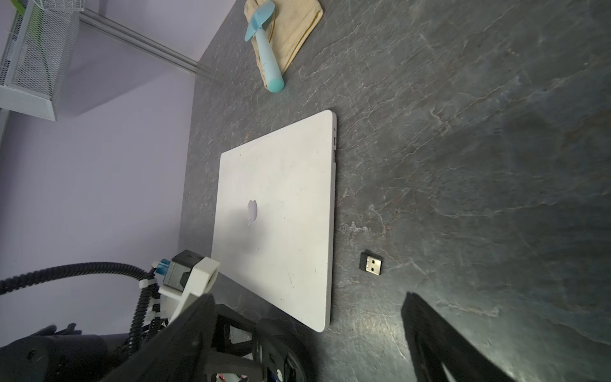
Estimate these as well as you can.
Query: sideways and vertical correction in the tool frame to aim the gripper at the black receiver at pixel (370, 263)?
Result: 54 mm right and 51 mm down
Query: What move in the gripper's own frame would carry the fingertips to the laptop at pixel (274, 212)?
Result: 46 mm left, 68 mm down and 176 mm forward
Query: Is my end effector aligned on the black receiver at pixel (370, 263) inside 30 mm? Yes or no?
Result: no
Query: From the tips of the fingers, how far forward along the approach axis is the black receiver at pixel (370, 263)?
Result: 76 mm
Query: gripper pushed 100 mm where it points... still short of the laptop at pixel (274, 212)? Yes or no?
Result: yes
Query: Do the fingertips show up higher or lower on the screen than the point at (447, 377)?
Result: higher
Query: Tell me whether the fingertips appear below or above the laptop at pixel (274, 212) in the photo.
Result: below
